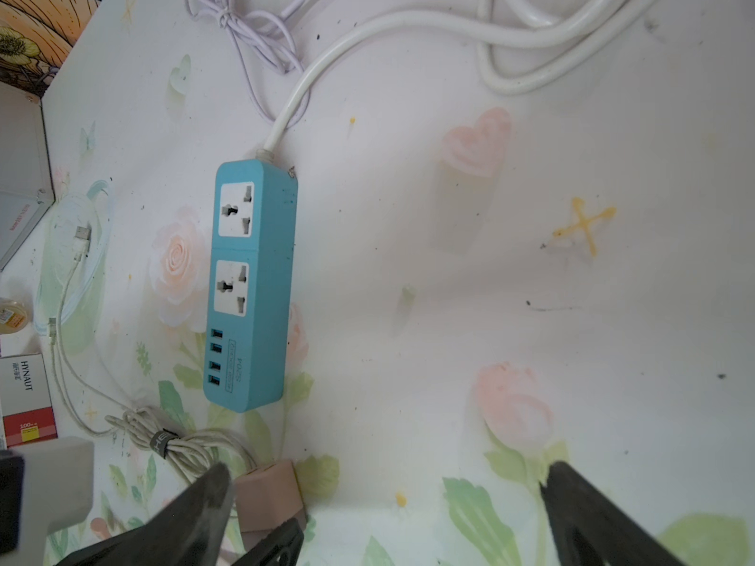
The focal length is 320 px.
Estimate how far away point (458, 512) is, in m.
0.178
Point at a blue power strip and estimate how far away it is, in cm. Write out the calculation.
Pixel: (256, 189)
Endpoints: (210, 283), (290, 288)
Size in pixels = √((290 - 210)² + (288 - 283)²) = 80 px
True size ≈ 5.6 cm
Distance from the camera = focal length × true size / size in pixels = 320 × 5.6 / 80 = 22.4 cm
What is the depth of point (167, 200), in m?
0.314
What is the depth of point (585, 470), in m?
0.149
